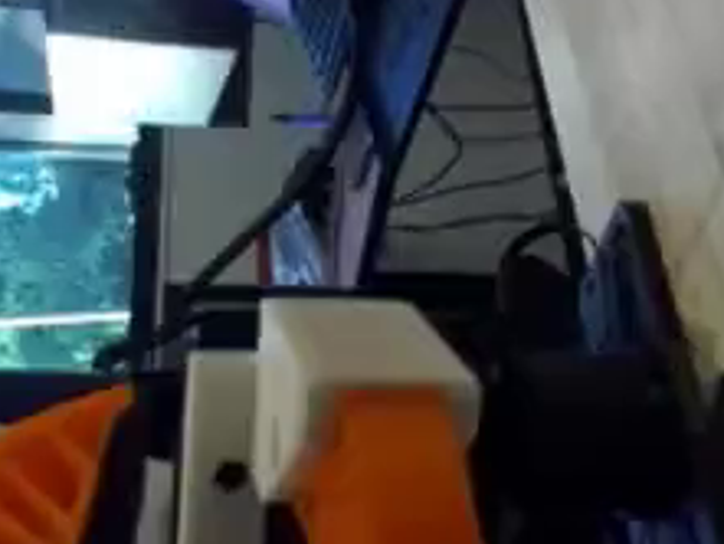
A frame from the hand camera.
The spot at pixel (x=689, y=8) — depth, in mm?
It's about 481 millimetres away.

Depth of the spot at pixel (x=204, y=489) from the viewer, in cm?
Estimated at 25.7 centimetres.

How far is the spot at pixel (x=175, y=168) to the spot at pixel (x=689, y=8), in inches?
Roughly 100.3 inches.

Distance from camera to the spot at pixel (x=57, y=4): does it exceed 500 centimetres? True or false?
False

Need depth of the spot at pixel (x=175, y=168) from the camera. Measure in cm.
Depth: 295.7 centimetres.

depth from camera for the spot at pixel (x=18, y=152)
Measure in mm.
It's roughly 3864 millimetres from the lens.

